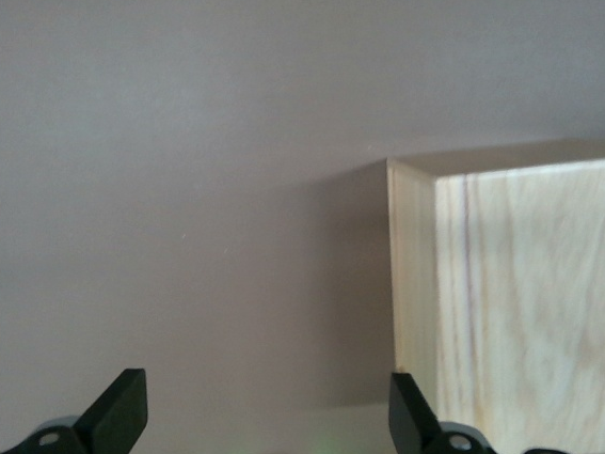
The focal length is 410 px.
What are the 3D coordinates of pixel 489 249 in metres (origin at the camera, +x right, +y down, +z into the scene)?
(0.185, 0.022, 0.411)

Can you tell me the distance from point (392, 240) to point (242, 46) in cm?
34.3

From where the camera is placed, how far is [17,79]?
55.8cm

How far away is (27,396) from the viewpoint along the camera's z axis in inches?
26.76

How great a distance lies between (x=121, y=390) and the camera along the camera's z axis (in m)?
0.129

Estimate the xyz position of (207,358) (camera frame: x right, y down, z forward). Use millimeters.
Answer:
(-156, 216, 669)

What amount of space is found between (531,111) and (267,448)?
0.685 metres

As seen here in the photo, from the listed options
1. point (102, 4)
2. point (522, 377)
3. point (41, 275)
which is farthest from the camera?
point (41, 275)

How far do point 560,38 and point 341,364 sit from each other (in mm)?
567

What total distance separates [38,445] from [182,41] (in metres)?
0.553

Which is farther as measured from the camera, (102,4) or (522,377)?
(102,4)

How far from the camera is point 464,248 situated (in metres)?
0.409

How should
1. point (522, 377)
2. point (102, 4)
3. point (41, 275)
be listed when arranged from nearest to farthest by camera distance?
point (522, 377) → point (102, 4) → point (41, 275)

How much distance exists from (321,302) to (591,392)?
1.167 feet

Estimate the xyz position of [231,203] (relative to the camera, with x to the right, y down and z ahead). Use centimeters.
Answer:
(-10.5, -3.4, 60.8)

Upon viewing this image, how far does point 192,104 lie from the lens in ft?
1.876

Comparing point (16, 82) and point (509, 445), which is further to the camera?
point (16, 82)

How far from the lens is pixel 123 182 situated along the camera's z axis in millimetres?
596

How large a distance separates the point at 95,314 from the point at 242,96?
0.410 m

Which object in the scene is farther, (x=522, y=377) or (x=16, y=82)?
(x=16, y=82)

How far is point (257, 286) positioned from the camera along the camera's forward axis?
641 millimetres

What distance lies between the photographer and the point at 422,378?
0.530m

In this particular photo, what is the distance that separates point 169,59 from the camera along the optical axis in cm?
55.7
